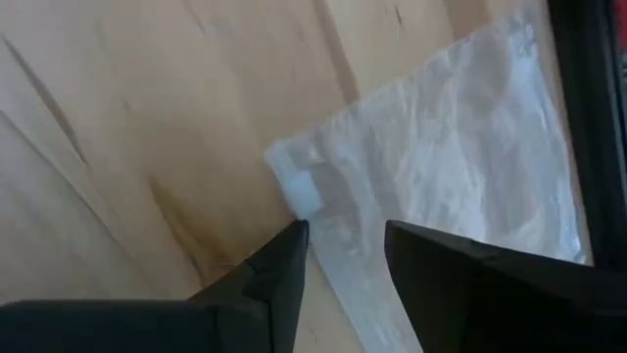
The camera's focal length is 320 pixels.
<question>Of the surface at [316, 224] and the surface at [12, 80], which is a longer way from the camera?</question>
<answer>surface at [316, 224]</answer>
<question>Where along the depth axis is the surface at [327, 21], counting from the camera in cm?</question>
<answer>11.1</answer>
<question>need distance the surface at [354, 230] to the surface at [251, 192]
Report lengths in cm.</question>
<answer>4.4</answer>
